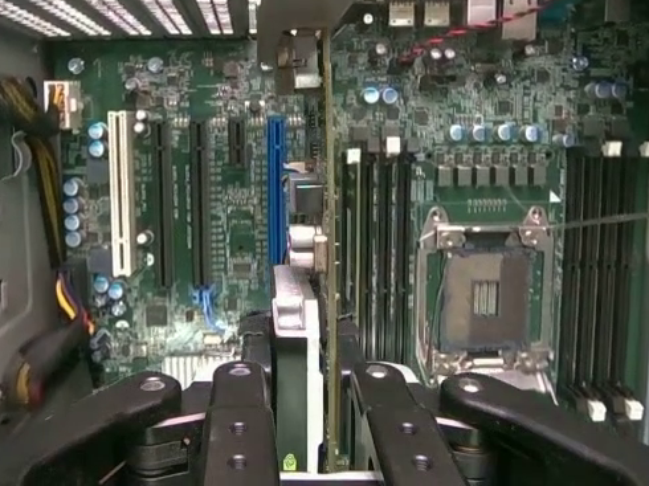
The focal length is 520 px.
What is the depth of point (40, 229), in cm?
27.1
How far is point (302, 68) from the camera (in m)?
0.136
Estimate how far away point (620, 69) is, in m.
0.282
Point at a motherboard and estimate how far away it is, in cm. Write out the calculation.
Pixel: (195, 160)
Edge pixels: (64, 193), (568, 202)
Size in the image = √((568 - 64)² + (202 - 193)²) = 504 px
Real size ≈ 27.4 cm
Depth = focal length × real size / size in the image = 520 × 27.4 / 504 = 28.3 cm
